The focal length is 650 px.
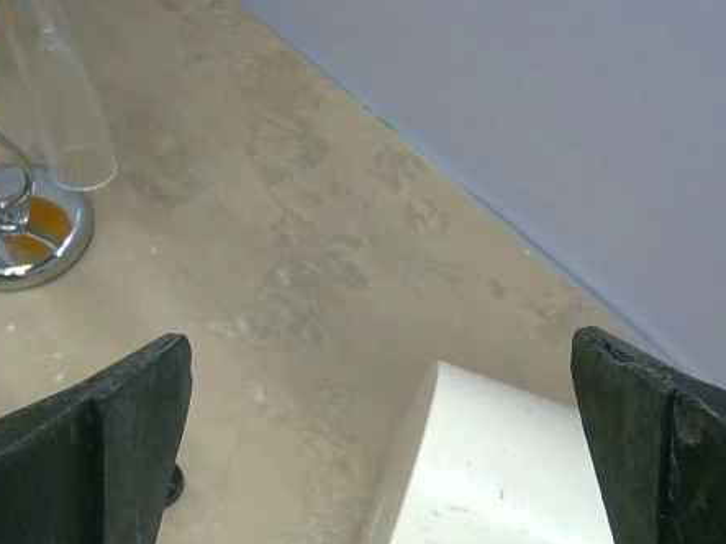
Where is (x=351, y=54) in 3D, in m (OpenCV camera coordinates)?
(-0.014, -0.277, 0.819)

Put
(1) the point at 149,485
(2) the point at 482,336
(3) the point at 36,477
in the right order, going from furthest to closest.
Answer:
(2) the point at 482,336 → (1) the point at 149,485 → (3) the point at 36,477

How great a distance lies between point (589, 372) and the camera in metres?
0.14

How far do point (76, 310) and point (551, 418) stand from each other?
0.47m

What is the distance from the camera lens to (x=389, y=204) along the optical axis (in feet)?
2.50

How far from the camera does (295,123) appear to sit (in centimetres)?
80.4

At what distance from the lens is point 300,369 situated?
2.111 ft

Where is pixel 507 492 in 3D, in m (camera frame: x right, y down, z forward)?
(0.081, 0.124, 0.358)

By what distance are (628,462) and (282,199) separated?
2.149 feet

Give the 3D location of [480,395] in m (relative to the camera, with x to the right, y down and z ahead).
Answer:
(0.075, 0.078, 0.406)

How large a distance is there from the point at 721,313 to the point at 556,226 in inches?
7.79

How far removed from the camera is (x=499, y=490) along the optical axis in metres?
0.36

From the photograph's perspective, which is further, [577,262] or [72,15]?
[72,15]

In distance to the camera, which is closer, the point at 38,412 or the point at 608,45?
the point at 38,412

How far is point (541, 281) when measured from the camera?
0.74 m

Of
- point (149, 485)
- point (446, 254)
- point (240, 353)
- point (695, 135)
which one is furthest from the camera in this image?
point (446, 254)

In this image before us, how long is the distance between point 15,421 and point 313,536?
515 millimetres

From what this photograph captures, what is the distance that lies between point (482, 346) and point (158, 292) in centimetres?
34.3

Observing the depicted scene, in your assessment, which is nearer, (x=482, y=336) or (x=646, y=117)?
(x=646, y=117)

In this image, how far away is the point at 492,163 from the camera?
0.76m

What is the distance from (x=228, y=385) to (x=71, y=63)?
1.029ft

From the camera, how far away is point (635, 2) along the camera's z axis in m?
0.54

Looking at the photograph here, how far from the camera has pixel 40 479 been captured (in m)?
0.09
